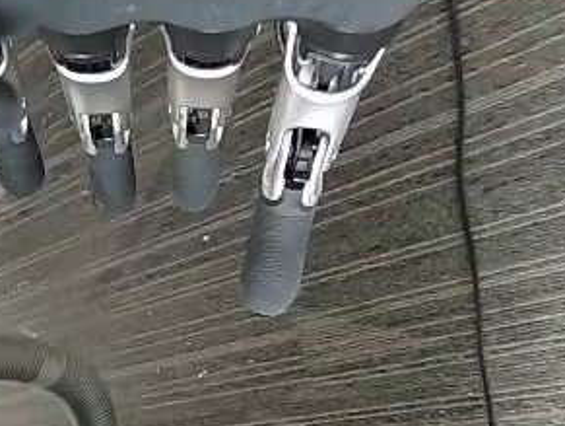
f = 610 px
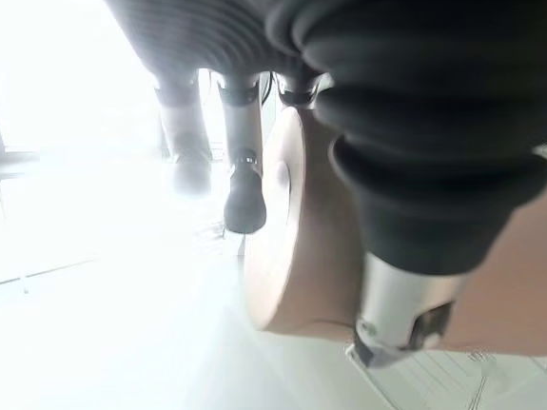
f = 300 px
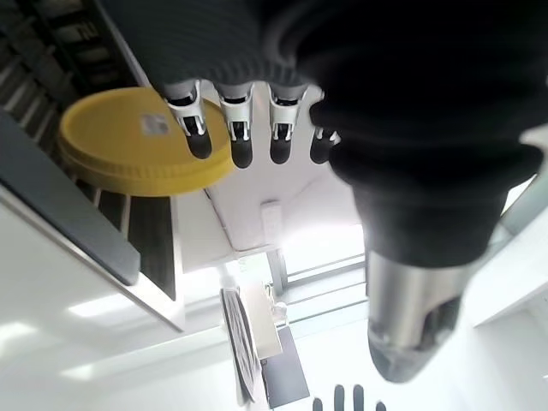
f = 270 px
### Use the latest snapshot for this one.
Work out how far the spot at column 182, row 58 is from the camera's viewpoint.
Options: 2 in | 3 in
3 in

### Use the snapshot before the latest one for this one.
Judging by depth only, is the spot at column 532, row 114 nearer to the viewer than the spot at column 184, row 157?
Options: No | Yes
Yes

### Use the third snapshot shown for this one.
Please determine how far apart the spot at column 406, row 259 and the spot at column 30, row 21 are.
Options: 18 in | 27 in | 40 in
18 in

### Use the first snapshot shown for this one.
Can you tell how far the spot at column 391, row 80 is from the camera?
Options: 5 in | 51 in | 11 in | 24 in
24 in

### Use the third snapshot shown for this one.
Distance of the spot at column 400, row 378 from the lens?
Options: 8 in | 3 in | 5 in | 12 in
3 in

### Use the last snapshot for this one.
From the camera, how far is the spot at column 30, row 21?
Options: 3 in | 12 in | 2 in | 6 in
12 in

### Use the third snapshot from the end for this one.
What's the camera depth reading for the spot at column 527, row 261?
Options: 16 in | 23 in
23 in

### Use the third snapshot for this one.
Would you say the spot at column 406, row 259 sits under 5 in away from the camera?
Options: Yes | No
Yes

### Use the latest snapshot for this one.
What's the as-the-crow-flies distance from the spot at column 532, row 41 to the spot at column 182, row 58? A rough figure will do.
3 in

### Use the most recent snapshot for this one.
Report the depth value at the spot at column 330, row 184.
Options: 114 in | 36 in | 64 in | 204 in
36 in

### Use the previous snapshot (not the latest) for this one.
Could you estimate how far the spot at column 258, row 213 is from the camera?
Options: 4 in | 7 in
4 in

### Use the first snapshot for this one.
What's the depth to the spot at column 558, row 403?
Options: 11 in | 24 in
24 in

